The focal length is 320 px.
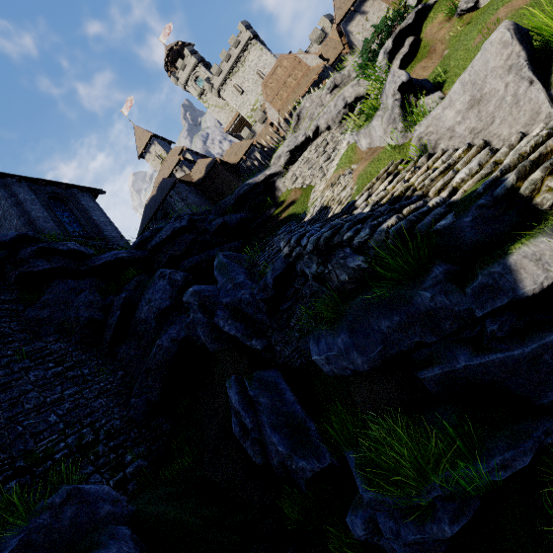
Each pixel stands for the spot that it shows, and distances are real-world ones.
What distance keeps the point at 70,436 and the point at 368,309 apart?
11.4 m

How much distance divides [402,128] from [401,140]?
0.39 meters

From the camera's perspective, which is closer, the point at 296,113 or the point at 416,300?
the point at 416,300

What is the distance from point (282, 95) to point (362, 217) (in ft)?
89.7

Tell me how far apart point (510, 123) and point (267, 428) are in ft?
25.8

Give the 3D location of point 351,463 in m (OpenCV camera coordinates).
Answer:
(1.31, 3.29, 5.55)

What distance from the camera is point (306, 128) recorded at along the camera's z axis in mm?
20117

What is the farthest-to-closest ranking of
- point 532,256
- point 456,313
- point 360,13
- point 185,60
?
point 185,60
point 360,13
point 456,313
point 532,256

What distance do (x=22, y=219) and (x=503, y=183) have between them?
21286 mm

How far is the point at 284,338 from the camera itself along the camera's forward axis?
9660 mm

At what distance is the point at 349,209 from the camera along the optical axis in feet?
26.6

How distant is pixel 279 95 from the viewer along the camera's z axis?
95.4ft

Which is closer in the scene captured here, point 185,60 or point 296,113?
point 296,113

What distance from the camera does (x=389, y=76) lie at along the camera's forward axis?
8.87 m

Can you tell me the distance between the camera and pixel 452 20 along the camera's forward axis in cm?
1053

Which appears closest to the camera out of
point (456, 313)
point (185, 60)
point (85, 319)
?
point (456, 313)

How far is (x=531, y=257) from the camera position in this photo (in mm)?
3267

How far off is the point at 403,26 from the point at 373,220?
9.90 m

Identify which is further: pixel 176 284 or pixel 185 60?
pixel 185 60

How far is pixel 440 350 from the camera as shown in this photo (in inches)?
193

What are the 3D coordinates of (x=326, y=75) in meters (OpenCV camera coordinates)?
(4.26, -17.14, 27.09)

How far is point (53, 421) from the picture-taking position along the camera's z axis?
35.6 ft

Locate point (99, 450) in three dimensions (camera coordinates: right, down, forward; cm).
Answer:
(-611, 601, 1081)
